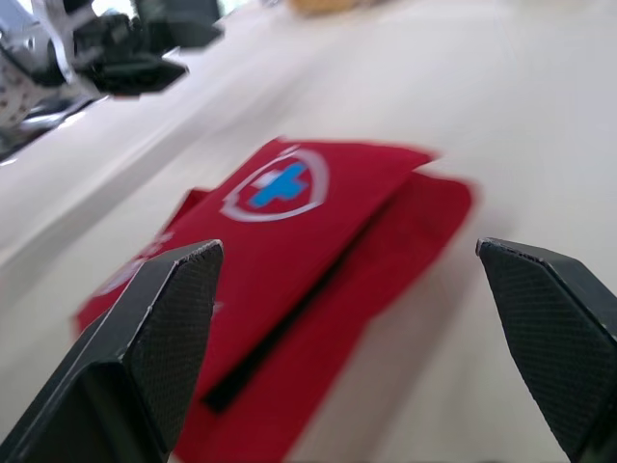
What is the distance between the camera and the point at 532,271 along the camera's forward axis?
77mm

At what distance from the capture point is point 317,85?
0.40m

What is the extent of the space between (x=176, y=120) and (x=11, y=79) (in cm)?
17.5

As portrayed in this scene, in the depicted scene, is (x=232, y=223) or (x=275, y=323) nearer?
(x=275, y=323)

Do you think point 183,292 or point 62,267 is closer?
point 183,292

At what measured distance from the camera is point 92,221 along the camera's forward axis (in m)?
0.37

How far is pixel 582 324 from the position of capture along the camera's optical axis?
6.3 cm

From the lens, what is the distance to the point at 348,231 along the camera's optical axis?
6.66 inches

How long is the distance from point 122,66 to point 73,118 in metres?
0.43

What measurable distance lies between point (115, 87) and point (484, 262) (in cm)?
32.0

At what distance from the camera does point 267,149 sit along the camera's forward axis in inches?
9.63

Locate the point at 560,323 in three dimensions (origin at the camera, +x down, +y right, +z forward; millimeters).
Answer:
(17, 46, 69)

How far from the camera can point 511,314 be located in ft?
0.29

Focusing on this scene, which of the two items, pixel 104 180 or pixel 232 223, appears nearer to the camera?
pixel 232 223

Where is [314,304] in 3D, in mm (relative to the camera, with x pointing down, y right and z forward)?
(32, 2, 166)

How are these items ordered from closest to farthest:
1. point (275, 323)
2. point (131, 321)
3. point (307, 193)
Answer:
point (131, 321)
point (275, 323)
point (307, 193)

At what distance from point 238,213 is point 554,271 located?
162mm

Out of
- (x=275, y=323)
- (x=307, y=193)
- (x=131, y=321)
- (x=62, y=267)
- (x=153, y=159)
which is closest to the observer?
(x=131, y=321)

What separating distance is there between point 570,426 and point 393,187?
12.7cm

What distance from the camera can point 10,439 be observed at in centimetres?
4.8

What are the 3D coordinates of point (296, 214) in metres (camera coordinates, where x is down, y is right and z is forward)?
(-0.009, -0.007, 0.189)

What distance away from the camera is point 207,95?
48.6cm

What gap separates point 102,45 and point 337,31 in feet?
1.01
